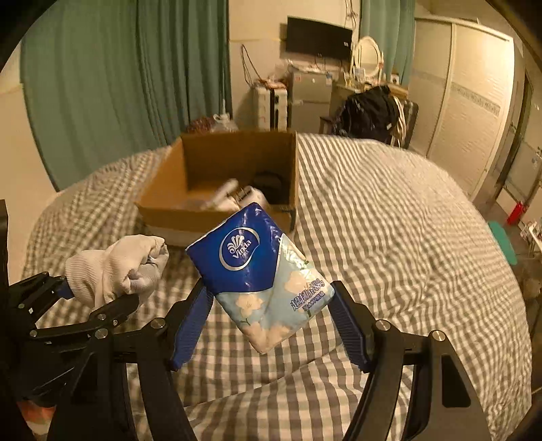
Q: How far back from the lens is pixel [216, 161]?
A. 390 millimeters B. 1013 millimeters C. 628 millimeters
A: A. 390 millimeters
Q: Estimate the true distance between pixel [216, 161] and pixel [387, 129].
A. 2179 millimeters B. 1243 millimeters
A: B. 1243 millimeters
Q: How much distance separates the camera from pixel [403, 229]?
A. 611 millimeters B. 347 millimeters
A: B. 347 millimeters
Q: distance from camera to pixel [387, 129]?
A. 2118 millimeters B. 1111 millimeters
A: B. 1111 millimeters
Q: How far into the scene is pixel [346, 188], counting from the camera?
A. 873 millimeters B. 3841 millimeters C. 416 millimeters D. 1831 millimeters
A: C. 416 millimeters
